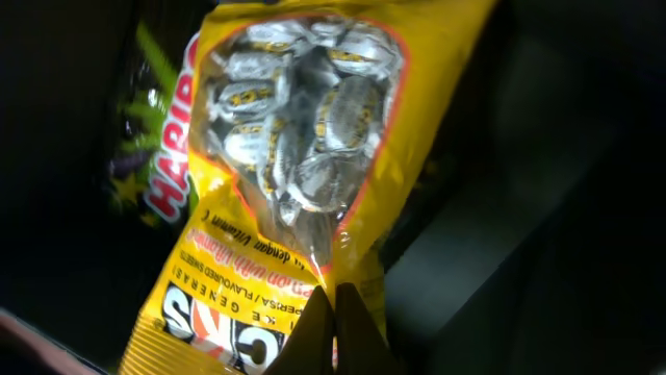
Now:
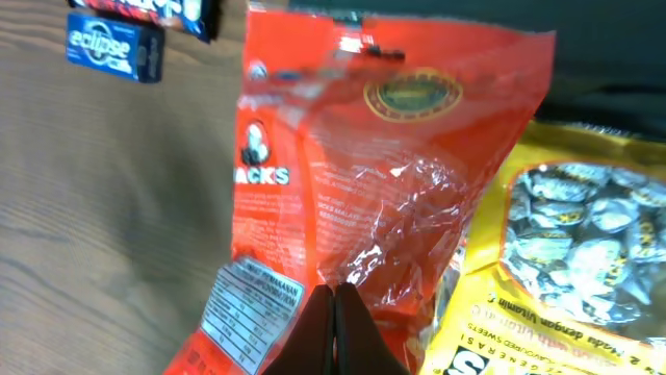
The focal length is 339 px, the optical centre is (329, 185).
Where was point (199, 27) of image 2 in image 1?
out of view
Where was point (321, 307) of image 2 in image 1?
on the gripper
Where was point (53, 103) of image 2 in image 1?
out of view
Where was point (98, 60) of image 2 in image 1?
out of view
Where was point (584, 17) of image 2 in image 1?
out of view
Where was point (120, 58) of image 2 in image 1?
out of view
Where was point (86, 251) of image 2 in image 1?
out of view
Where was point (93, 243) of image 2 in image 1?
out of view
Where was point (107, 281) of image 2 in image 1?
out of view
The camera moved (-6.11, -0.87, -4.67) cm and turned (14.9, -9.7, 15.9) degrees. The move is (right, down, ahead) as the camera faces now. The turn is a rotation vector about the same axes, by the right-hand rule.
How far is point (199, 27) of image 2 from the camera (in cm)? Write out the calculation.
In image 1: out of view, so can't triangulate
Depth: about 22.9 cm
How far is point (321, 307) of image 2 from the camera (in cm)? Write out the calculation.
In image 1: it moves with the camera, so can't triangulate
Depth: about 7.9 cm
